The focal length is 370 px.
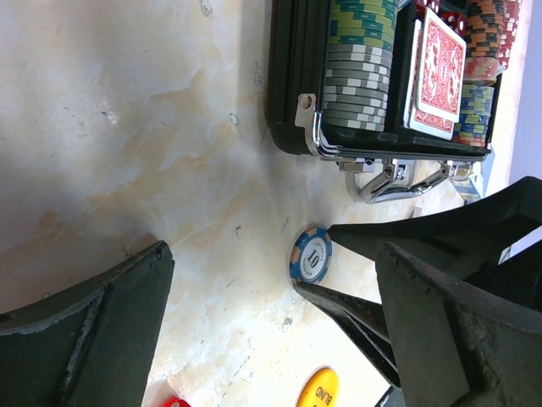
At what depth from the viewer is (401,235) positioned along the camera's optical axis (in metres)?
0.192

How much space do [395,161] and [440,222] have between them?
0.055 m

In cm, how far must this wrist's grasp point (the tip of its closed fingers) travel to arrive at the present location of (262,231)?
4.7

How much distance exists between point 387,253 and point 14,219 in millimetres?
125

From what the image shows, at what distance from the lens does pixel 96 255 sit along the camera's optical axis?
0.436 ft

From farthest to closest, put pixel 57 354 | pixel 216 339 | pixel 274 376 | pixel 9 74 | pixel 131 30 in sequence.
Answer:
pixel 274 376, pixel 216 339, pixel 131 30, pixel 9 74, pixel 57 354

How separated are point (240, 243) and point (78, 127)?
0.093 metres

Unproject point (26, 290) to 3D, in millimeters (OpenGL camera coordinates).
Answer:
(-80, -28, -118)

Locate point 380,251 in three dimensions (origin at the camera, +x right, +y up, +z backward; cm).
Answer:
(4.2, -1.9, -14.1)

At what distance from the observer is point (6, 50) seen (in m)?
0.104

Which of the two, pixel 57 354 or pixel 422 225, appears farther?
pixel 422 225

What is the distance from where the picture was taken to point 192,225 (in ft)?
0.531

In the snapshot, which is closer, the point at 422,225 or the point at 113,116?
the point at 113,116

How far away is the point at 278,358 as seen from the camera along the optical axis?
22.5 centimetres

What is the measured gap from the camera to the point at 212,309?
0.179 m

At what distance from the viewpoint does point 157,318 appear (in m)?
0.130

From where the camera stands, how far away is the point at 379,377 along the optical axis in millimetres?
349

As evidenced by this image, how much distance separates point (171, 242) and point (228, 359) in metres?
0.078

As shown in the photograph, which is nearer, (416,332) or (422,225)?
(416,332)

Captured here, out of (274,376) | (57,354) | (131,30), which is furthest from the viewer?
(274,376)

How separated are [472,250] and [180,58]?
154 millimetres

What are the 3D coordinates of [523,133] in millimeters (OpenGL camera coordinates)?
(454, 125, -648)

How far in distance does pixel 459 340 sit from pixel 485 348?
0.40 inches

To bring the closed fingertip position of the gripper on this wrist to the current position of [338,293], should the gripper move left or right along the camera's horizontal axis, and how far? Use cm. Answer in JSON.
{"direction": "right", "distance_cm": 3.5}

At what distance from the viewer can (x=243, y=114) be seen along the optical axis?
172 millimetres

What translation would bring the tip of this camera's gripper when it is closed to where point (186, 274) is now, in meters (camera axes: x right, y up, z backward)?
(-0.038, -0.012, -0.015)

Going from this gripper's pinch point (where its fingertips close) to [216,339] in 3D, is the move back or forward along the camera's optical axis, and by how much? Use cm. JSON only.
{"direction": "forward", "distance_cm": 3.5}
